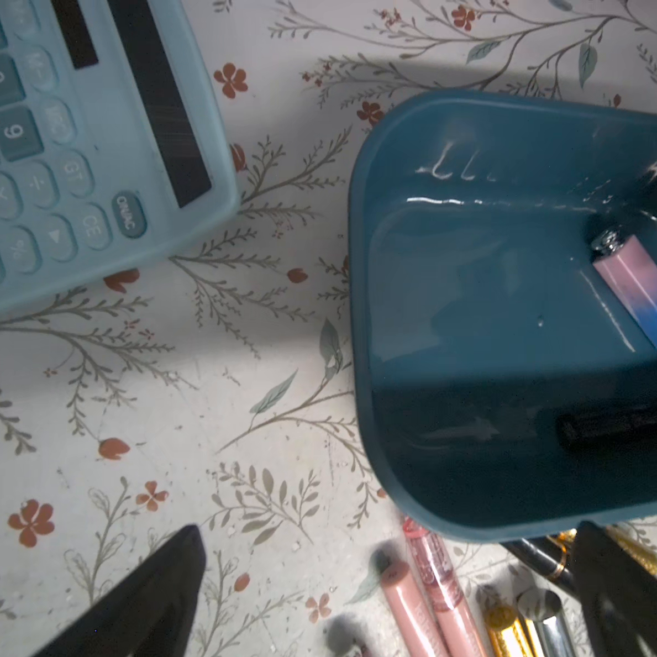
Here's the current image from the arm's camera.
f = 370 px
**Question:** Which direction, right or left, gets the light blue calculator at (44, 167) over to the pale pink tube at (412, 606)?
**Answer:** Right.

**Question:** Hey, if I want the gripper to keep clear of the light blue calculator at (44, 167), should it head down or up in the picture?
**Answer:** Down.

